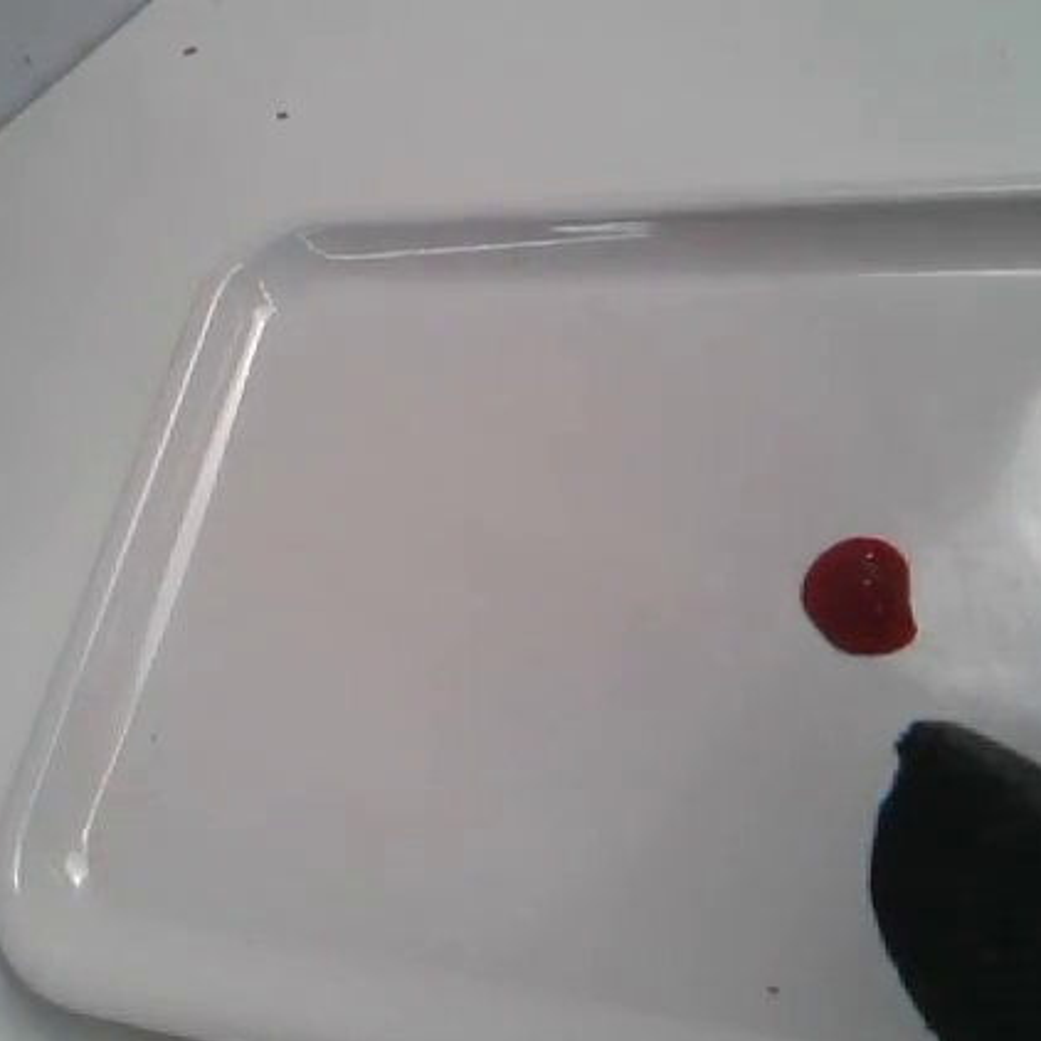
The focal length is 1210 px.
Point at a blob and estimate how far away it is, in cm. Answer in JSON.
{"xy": [859, 600], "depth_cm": 22.9}
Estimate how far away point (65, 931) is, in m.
0.235
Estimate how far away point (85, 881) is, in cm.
24.2
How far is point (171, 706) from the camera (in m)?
0.259
